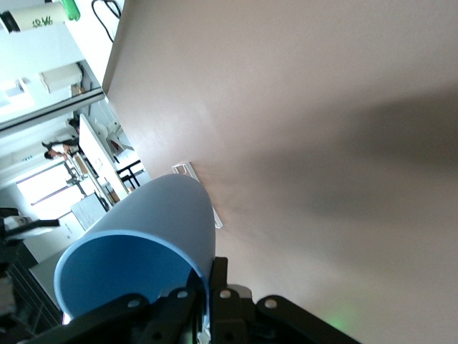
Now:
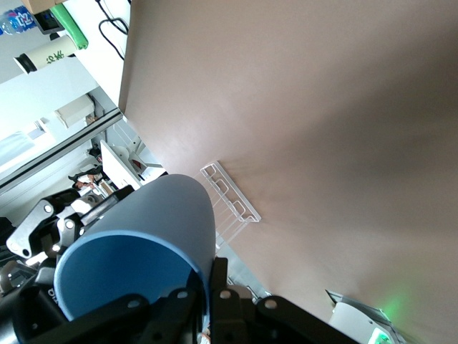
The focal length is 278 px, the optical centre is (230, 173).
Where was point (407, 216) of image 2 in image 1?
[351, 253]
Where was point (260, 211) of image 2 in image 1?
[223, 219]
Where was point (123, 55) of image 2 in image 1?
[113, 37]
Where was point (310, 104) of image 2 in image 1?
[279, 130]
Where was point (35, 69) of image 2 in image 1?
[18, 30]
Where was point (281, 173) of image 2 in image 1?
[246, 188]
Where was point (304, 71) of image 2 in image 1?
[278, 98]
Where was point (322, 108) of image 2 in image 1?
[290, 137]
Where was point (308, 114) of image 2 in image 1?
[277, 139]
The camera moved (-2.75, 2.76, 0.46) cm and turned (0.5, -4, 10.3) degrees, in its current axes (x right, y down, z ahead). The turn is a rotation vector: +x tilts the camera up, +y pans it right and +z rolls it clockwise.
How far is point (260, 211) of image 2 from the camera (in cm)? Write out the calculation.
Same point in image 1: (223, 219)
Lens distortion: small
Without the rotation = (223, 219) rotated by (-0.5, 4, -10.3) degrees = (251, 220)
Disparity in x = 251 - 260 = -9 px, too small to triangulate
Depth by eye ≈ 80.9 cm
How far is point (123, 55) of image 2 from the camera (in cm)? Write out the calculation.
Same point in image 1: (113, 37)
Lens distortion: small
Without the rotation = (113, 37) rotated by (-0.5, 4, -10.3) degrees = (114, 64)
Disparity in x = 114 - 123 = -9 px, too small to triangulate
Depth by eye ≈ 78.2 cm
